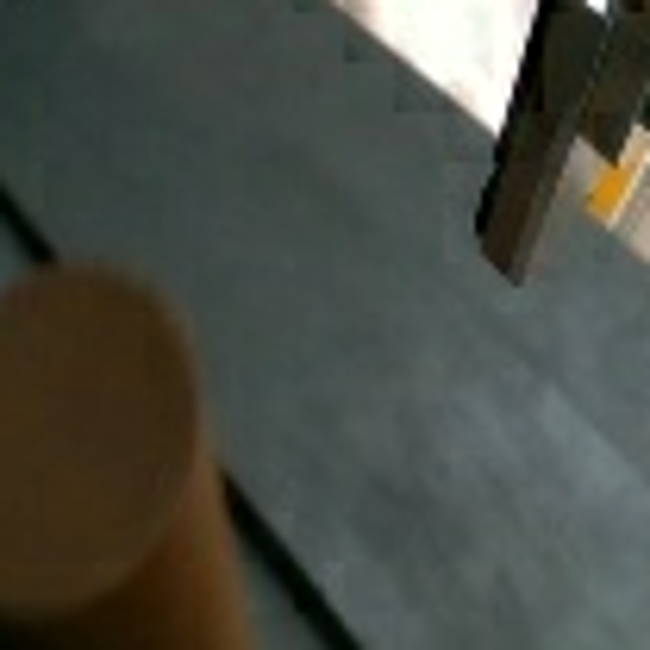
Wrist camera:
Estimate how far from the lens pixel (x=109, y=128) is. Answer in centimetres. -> 46.4 cm
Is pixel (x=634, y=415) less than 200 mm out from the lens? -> No
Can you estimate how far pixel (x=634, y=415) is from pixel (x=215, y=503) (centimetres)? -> 29.2 cm
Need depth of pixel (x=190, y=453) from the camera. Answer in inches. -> 5.2 in
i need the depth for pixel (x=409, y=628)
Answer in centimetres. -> 35.2 cm
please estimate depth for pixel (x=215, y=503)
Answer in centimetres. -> 14.7 cm
